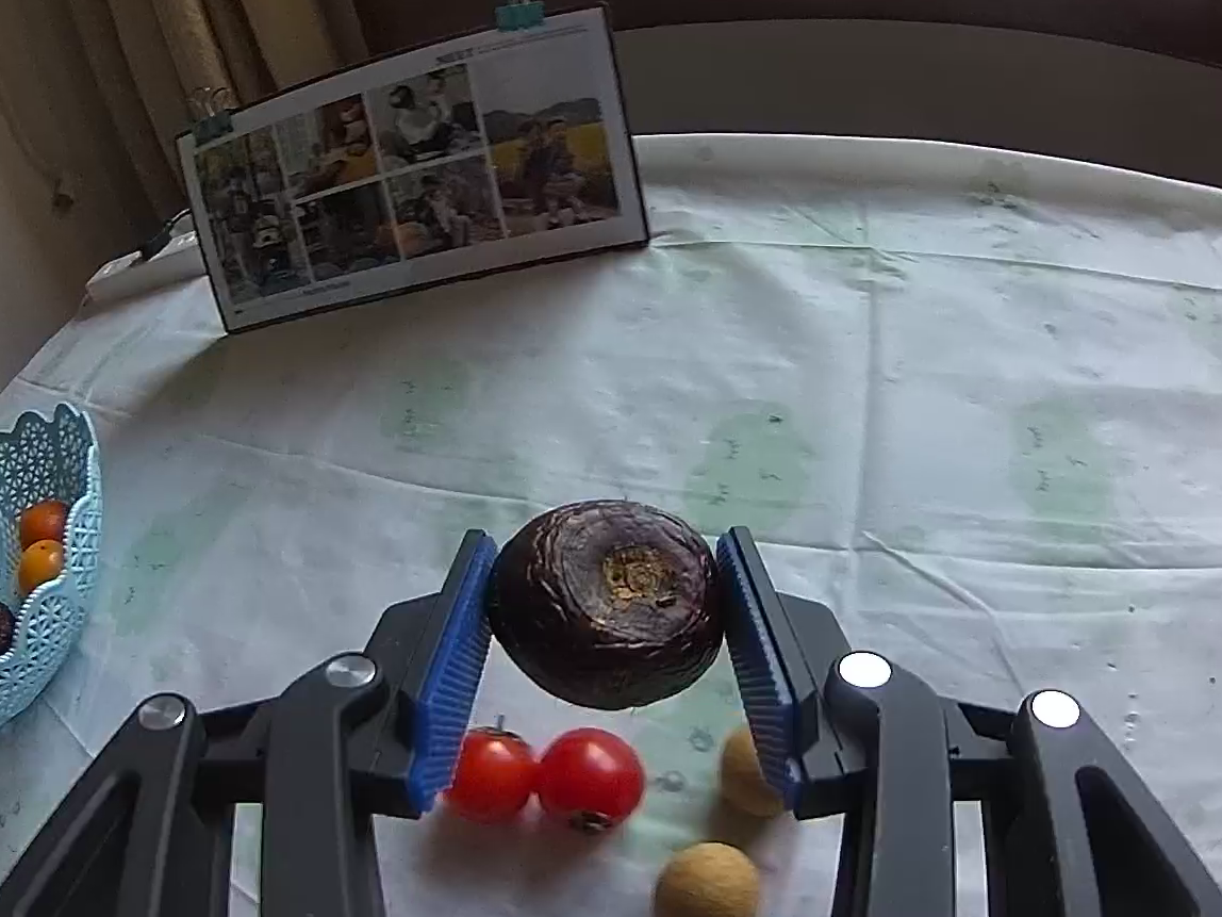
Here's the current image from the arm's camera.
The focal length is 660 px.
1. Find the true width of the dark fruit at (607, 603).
1.5in
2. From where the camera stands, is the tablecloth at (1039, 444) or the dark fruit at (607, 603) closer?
the dark fruit
